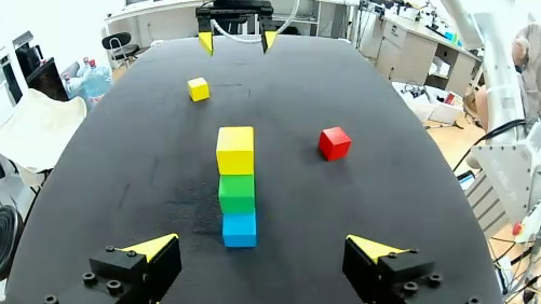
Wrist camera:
**Would a person carrying the red cube near (x=333, y=142) over to the green cube near (x=237, y=189) have to move it toward the right or the left side of the photo?**
left

**If you start at the green cube near (x=237, y=189) and move toward the yellow cube near (x=234, y=140) in the picture, do you go down or up?**
up

**Direction check: does moving the red cube near (x=333, y=142) to the yellow cube near (x=234, y=140) mean going left or right in the image?**
left

**Is the green cube near (x=237, y=189) narrow enough for the fingers, given they open to 5cm? True or false?**
true

**For grasp planning: is the width of the yellow cube near (x=234, y=140) less than 2cm? True or false?**
false

**quick one: in the image, would the green cube near (x=237, y=189) go down or up to get to the red cube near (x=333, y=142)?**
up

